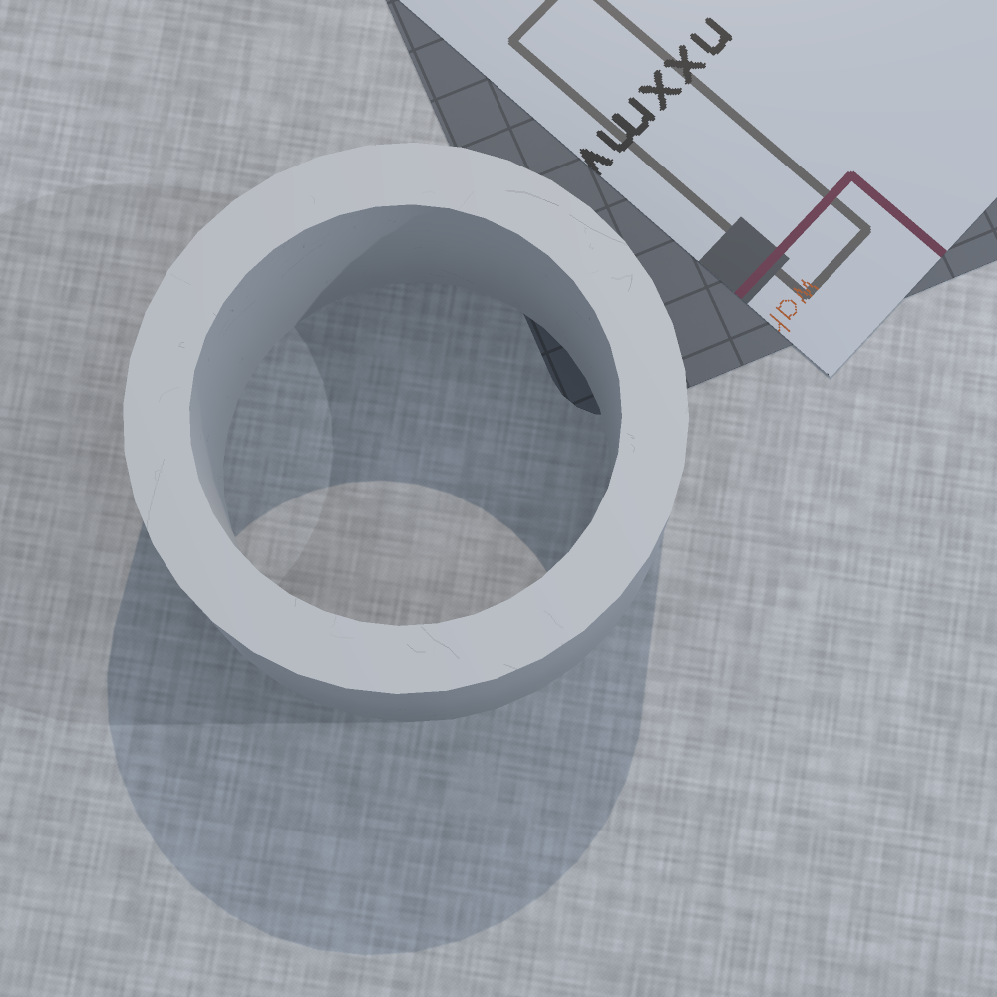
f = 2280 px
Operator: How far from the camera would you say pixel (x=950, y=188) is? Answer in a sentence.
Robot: The estimated depth of pixel (x=950, y=188) from the camera is 0.457 m.
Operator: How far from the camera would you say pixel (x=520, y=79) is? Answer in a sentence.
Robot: The estimated depth of pixel (x=520, y=79) from the camera is 0.462 m.
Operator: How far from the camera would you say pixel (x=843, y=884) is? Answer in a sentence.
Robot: The estimated depth of pixel (x=843, y=884) from the camera is 0.431 m.
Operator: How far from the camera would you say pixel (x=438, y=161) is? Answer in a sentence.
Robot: The estimated depth of pixel (x=438, y=161) from the camera is 0.409 m.
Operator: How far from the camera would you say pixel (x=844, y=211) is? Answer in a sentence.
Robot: The estimated depth of pixel (x=844, y=211) from the camera is 0.456 m.
